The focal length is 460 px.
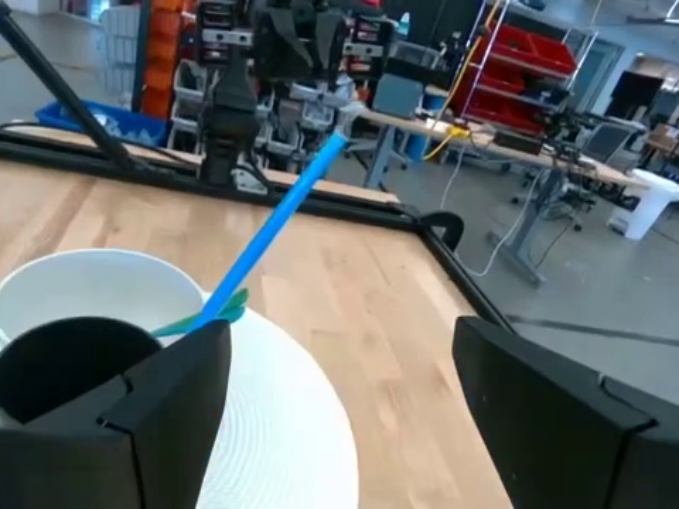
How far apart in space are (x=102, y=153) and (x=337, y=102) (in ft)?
5.25

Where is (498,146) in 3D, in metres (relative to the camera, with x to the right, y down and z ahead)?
(0.813, -0.559, 2.442)

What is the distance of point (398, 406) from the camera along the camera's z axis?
427 millimetres

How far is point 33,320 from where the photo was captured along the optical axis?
0.32 meters

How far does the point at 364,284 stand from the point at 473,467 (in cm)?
26.7

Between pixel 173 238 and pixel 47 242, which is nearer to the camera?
pixel 47 242

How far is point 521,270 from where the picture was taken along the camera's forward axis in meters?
3.02

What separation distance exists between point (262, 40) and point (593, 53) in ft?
17.74

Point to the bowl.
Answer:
(96, 284)

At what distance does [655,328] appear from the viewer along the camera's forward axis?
287.2 cm

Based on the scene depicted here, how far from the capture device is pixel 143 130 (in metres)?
2.13

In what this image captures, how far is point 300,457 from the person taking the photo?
0.34 metres

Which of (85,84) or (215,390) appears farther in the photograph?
(85,84)

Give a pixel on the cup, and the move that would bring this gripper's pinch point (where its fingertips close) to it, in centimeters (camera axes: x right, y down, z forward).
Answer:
(68, 372), offset (-14.3, 4.3, 11.7)

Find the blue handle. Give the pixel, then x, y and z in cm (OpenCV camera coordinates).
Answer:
(273, 233), at (-2.8, -0.8, 18.8)

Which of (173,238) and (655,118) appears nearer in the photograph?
(173,238)

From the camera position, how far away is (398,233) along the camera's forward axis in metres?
0.79

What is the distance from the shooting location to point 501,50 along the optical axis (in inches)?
158.52

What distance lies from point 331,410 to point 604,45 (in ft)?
18.10

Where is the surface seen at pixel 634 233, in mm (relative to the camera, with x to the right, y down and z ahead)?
(2647, -184, 4364)
